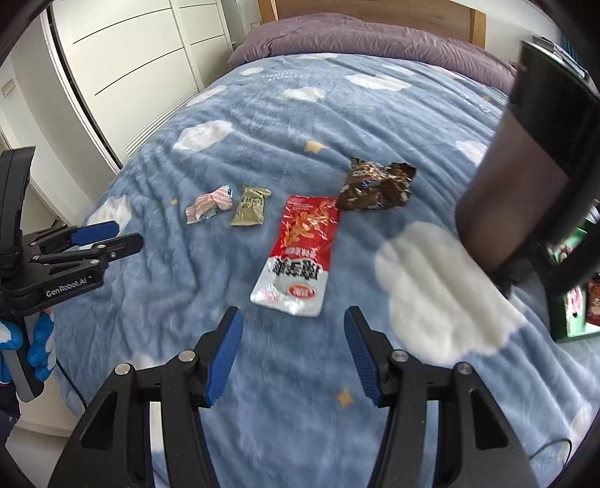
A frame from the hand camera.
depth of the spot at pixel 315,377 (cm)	17
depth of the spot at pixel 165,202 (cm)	31
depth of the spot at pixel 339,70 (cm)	56
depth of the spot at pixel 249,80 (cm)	61
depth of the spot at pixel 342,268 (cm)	22
